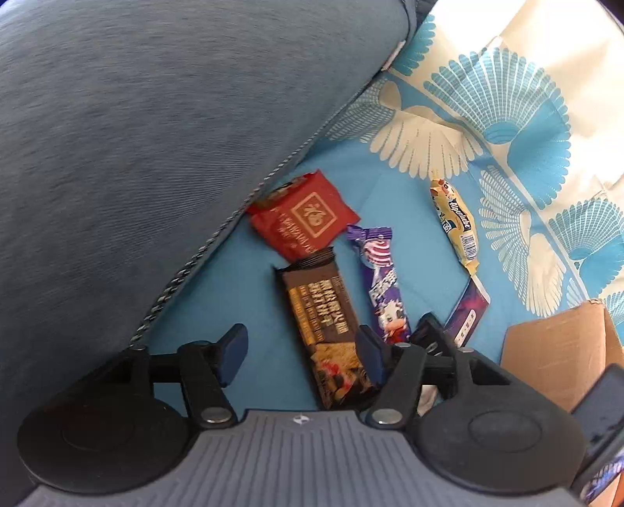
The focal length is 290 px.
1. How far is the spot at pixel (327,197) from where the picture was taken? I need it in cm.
22.9 cm
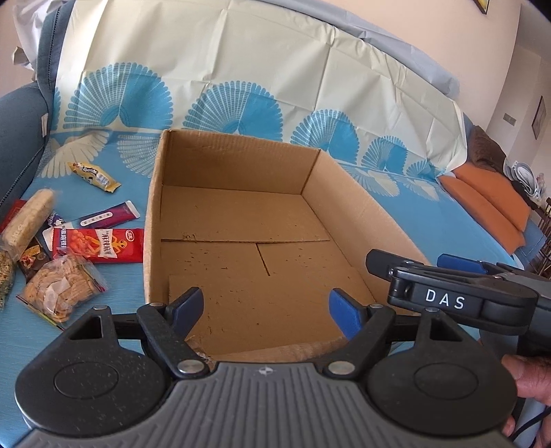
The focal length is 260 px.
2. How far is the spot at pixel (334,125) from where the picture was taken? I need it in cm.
72.0 cm
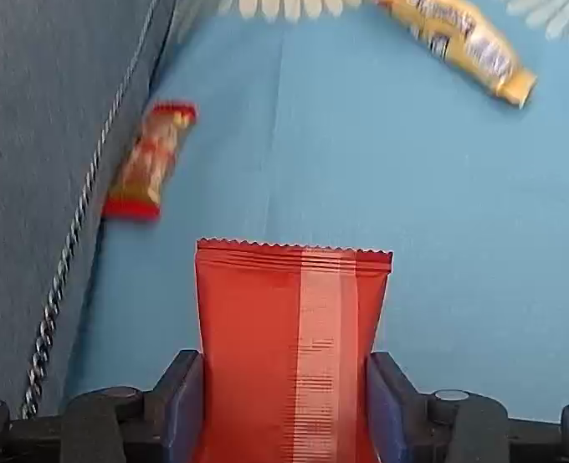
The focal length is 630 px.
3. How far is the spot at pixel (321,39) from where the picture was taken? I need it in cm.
34.5 cm
